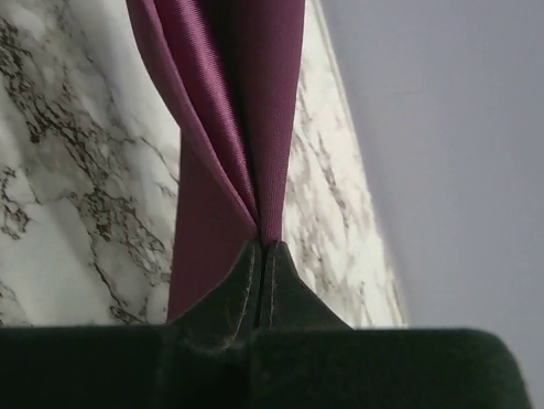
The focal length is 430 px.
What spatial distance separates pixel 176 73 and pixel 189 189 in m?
0.040

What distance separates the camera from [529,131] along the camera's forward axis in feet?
1.299

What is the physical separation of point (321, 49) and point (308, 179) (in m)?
0.146

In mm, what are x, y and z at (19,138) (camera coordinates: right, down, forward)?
(-106, -28, 183)

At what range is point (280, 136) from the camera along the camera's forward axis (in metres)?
0.140

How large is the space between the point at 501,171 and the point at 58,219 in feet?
1.314

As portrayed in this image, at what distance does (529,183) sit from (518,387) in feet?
1.481

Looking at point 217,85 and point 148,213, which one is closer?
point 217,85

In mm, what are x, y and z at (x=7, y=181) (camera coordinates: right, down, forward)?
(-107, -9, 177)

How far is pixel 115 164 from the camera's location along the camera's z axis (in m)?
0.220

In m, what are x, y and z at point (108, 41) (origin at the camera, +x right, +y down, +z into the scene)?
(-0.085, -0.085, 0.224)

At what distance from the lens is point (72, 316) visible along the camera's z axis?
0.193 meters

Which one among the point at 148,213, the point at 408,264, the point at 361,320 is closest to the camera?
the point at 148,213

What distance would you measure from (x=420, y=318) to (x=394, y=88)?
293 millimetres

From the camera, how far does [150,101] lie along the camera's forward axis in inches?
9.54

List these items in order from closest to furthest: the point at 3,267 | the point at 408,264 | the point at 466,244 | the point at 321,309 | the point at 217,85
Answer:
the point at 321,309, the point at 217,85, the point at 3,267, the point at 466,244, the point at 408,264

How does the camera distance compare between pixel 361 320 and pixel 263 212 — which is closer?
pixel 263 212

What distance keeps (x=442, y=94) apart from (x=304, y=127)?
0.497 feet

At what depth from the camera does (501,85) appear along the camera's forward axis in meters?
0.391

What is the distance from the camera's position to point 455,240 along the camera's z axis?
48.1 centimetres

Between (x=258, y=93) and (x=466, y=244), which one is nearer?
(x=258, y=93)

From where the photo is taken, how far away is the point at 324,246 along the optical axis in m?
0.391

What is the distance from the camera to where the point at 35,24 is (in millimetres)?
193
